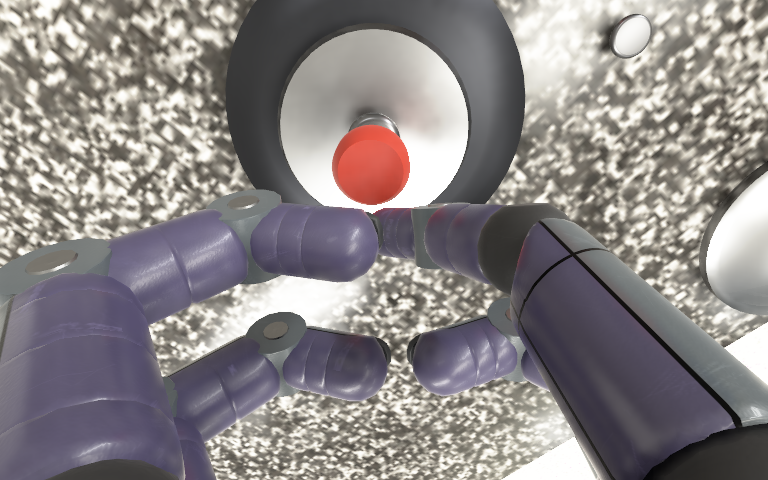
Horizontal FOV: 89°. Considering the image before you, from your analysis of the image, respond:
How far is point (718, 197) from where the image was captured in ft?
0.961

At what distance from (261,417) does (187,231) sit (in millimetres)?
366

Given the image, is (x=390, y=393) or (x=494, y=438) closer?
(x=390, y=393)

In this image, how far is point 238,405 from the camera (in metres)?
0.111

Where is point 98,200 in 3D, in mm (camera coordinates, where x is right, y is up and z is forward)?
(-213, 29, 294)

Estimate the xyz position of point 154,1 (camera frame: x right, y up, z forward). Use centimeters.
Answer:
(-13.8, 14.3, 23.7)

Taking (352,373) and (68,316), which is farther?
(352,373)

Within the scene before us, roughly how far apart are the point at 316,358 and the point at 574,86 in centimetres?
24.4

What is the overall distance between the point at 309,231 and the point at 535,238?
5.0 centimetres

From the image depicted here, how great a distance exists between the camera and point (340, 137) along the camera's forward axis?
0.220 meters

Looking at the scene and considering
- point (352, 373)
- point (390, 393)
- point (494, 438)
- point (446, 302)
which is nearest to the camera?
point (352, 373)

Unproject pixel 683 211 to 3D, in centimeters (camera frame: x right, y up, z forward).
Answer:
(22.7, 2.2, 29.8)

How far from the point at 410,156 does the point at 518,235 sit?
0.149 metres

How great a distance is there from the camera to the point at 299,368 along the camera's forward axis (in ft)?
0.384

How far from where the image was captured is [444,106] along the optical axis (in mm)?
212

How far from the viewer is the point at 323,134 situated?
21.9 centimetres

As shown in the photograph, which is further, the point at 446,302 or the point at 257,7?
the point at 446,302

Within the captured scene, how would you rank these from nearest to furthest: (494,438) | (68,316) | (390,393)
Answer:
(68,316)
(390,393)
(494,438)

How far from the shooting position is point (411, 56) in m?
0.201

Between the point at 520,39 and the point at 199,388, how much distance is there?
255 mm

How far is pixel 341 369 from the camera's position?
0.113 meters

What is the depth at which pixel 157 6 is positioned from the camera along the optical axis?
0.238m

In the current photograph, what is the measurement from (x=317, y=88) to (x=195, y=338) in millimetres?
259
